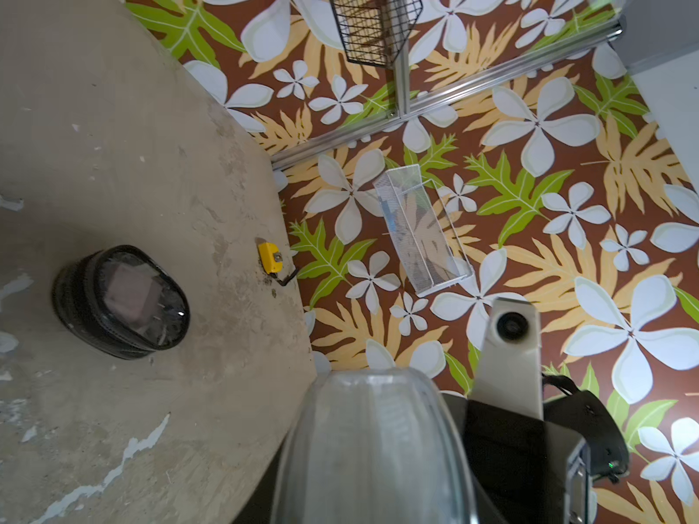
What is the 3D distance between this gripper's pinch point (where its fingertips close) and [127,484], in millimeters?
273

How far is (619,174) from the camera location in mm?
661

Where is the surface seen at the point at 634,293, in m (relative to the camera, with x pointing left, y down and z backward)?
(-0.632, 0.065, -0.617)

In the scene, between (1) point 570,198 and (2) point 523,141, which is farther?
(2) point 523,141

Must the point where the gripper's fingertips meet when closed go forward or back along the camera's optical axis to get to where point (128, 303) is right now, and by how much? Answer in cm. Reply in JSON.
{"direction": "forward", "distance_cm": 16.9}

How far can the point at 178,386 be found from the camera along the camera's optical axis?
32.7 cm

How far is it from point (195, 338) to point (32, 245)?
0.567 feet

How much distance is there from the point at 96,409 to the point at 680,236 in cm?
102.0

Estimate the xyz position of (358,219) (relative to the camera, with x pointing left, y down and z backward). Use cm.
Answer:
(-2.5, -10.8, -80.3)

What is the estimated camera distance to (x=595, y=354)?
2.030ft

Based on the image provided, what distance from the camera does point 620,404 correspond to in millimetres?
596

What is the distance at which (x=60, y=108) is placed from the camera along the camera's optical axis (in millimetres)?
290

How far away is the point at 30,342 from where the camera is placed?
22.1 centimetres

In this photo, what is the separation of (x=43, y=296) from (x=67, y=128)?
157 millimetres

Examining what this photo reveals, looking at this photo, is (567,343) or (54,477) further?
(567,343)

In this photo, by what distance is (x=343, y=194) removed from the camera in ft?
2.704

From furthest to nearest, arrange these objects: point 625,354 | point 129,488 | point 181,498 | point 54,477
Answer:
point 625,354 > point 181,498 > point 129,488 > point 54,477

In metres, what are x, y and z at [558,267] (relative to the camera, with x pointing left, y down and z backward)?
(-0.488, 0.011, -0.660)

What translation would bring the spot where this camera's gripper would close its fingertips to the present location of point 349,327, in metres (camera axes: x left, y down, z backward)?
(0.003, 0.110, -0.671)

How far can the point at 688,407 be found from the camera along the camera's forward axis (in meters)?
0.568

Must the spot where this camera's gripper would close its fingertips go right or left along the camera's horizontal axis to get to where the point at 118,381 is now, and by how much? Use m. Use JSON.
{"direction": "left", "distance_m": 0.208}

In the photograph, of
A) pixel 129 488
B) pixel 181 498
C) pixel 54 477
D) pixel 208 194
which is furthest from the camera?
pixel 208 194

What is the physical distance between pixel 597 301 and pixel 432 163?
0.491 metres

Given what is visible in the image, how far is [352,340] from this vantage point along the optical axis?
0.760m

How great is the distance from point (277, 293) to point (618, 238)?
77.4cm

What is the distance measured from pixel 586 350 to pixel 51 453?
0.839m

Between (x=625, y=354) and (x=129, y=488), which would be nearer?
(x=129, y=488)
